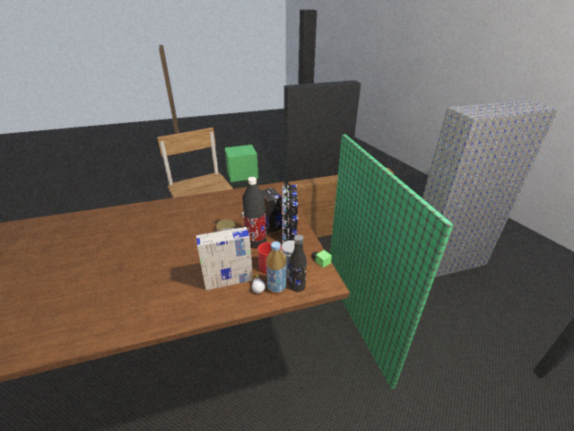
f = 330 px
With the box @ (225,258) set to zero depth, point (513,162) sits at 0.85 m.
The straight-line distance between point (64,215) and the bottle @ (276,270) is 1.17 m.
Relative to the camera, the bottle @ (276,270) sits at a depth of 1.14 m.
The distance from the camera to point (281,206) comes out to 1.46 m.
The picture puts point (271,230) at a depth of 1.50 m.
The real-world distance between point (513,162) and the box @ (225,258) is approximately 1.86 m.
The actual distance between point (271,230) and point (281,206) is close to 0.13 m.
